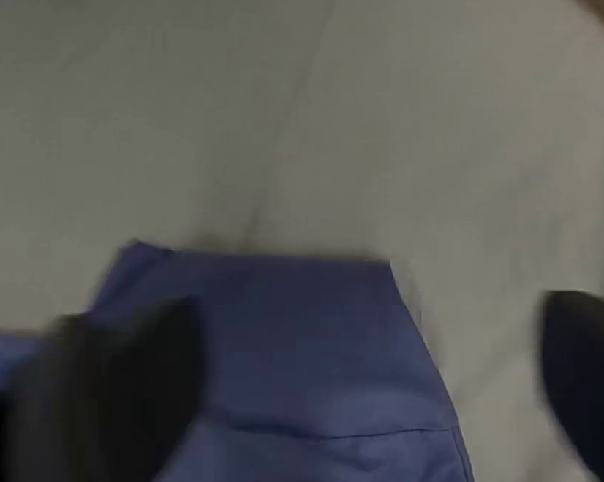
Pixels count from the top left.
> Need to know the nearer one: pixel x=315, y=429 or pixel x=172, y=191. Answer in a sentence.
I'd say pixel x=315, y=429.
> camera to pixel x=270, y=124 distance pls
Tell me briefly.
Roughly 12.9 inches.
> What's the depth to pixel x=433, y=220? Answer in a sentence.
It's 10.4 inches away.
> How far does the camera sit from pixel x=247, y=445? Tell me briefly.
Close to 7.7 inches.
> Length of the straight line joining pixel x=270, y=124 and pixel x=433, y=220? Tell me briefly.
About 6.0 inches, straight-line.
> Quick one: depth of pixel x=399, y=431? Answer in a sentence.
It's about 7.5 inches away.
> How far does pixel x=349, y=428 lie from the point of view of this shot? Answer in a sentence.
It's roughly 7.6 inches from the lens.
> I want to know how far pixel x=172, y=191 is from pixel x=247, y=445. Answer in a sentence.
I'd say 7.4 inches.
